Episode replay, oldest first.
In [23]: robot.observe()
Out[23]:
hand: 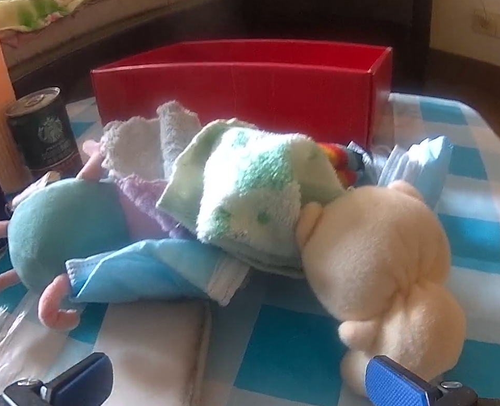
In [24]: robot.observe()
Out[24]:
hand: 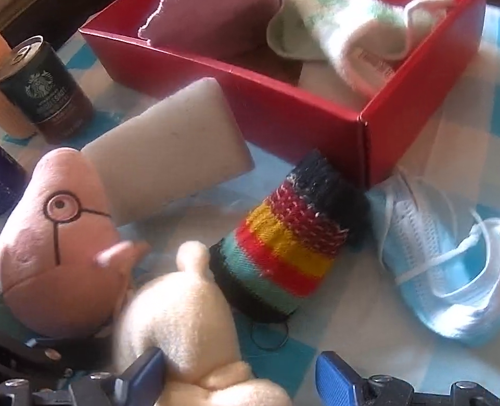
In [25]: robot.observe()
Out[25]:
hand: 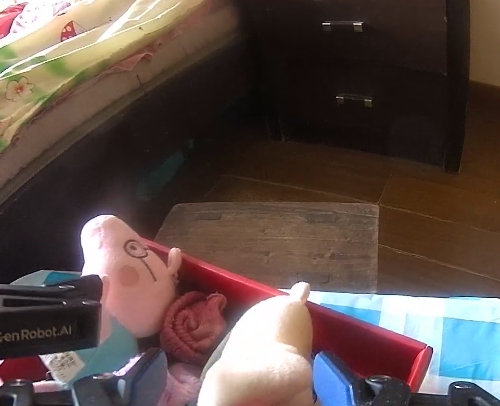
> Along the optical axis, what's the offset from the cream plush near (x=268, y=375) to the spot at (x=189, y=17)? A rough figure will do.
58 centimetres.
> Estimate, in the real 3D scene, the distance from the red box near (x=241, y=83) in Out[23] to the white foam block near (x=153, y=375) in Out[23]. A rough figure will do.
24 centimetres.
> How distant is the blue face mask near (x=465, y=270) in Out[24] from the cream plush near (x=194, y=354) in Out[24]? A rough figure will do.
14 centimetres.
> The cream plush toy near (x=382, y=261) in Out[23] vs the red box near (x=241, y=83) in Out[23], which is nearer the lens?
The cream plush toy.
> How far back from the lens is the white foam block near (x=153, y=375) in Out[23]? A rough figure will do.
16 centimetres.
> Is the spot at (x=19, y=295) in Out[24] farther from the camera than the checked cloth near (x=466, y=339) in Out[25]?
Nope.
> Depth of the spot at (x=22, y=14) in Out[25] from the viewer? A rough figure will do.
116 centimetres.
